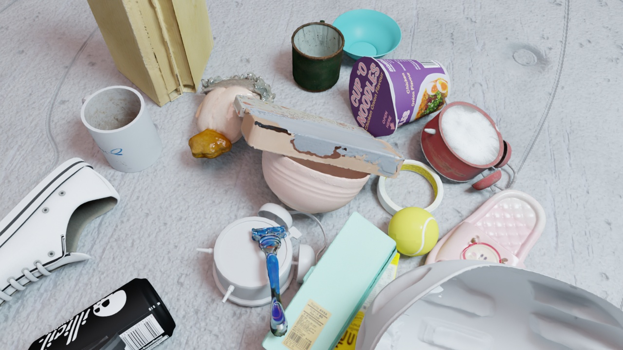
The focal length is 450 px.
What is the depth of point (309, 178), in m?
0.566
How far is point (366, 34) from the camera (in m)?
0.766
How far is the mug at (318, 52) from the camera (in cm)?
74.7
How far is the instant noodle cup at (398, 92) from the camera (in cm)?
69.0
